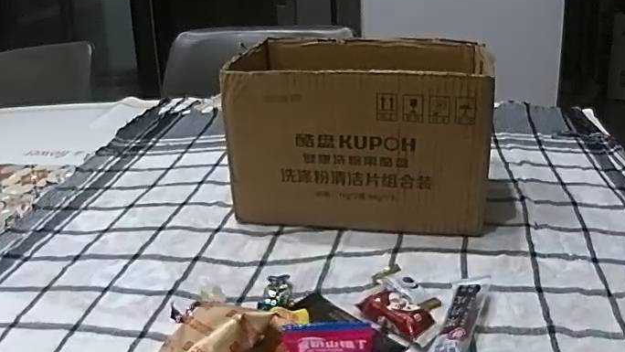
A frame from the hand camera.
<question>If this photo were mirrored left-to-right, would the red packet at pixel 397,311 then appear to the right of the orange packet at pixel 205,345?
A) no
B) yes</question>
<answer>A</answer>
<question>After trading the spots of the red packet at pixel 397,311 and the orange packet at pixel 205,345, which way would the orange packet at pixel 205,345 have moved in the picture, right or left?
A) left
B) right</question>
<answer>B</answer>
